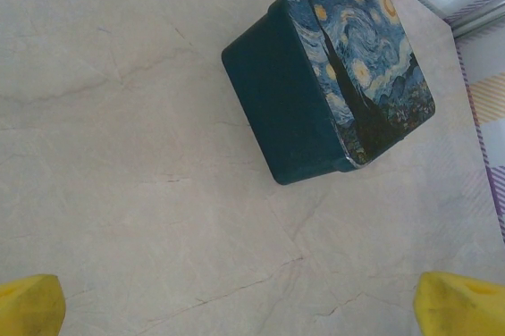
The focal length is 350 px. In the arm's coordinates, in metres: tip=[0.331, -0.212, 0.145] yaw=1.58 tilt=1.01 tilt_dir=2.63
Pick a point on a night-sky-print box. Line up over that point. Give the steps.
Night-sky-print box: pixel (326, 75)
Going straight down, the gripper lands at: (89, 293)
Gap right in the picture ≈ 0.111 m
Gap up in the picture ≈ 0.138 m
Picture right, in the arm's axes = (cos(yaw), sin(yaw)) = (cos(1.58), sin(1.58)) = (-0.009, 1.000)
Picture up, in the arm's axes = (-sin(yaw), cos(yaw)) = (-1.000, -0.009)
Move = gap right × picture right + gap up × picture up = 0.111 × (-0.009, 1.000) + 0.138 × (-1.000, -0.009) = (-0.139, 0.110) m
Goal = tip + move = (0.331, -0.212) + (-0.139, 0.110) = (0.192, -0.102) m
Distance to move = √((-0.139)² + 0.110²) = 0.177 m
Lined up before the move (within 0.02 m)? 0.177 ≥ 0.02, so no
